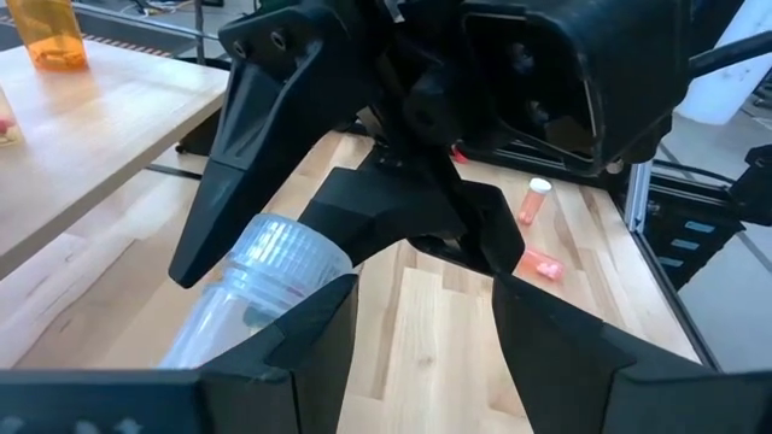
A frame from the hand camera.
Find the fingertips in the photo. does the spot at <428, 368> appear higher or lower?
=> Lower.
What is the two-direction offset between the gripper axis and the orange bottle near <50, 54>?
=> Left by 295 mm; up by 75 mm.
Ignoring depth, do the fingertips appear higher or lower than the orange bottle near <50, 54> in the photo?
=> Lower.
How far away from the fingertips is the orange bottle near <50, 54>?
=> 396 mm.
